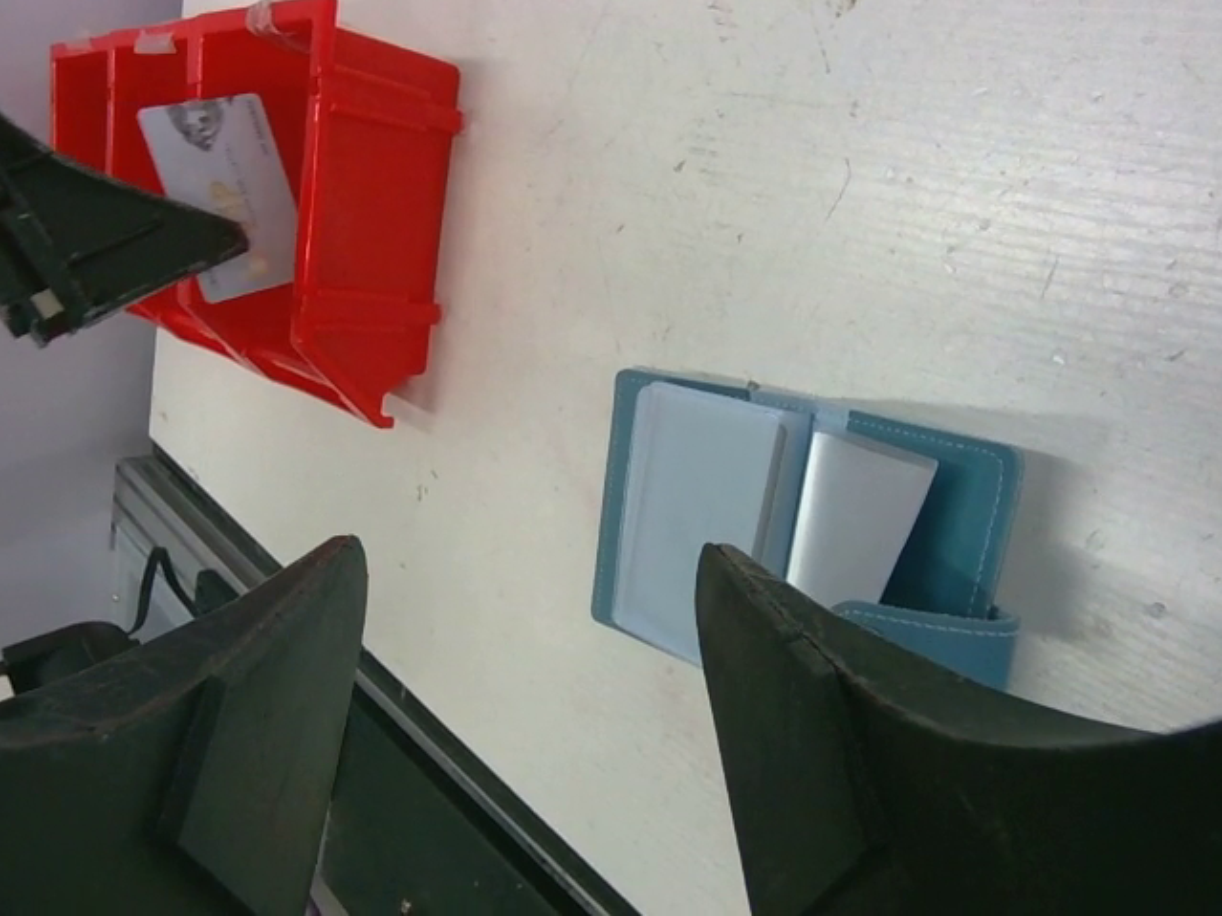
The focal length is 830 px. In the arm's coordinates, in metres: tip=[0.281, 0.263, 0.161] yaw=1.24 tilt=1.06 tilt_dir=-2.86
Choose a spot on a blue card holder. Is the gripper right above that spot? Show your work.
Blue card holder: at (936, 614)
Going straight down, the gripper lands at: (858, 492)
Error right in the image ≈ 0.032 m
Error up in the image ≈ -0.026 m
Image right, in the arm's axes = (cos(yaw), sin(yaw)) = (cos(1.24), sin(1.24)) = (0.325, 0.946)
Image up, in the arm's axes = (-sin(yaw), cos(yaw)) = (-0.946, 0.325)
Move = error right × image right + error up × image up = 0.032 × (0.325, 0.946) + (-0.026) × (-0.946, 0.325) = (0.035, 0.022) m
Target = tip + move = (0.281, 0.263) + (0.035, 0.022) = (0.316, 0.285) m
Length of the move = √(0.035² + 0.022²) = 0.041 m
Lined up (within 0.02 m)? 0.041 ≥ 0.02, so no
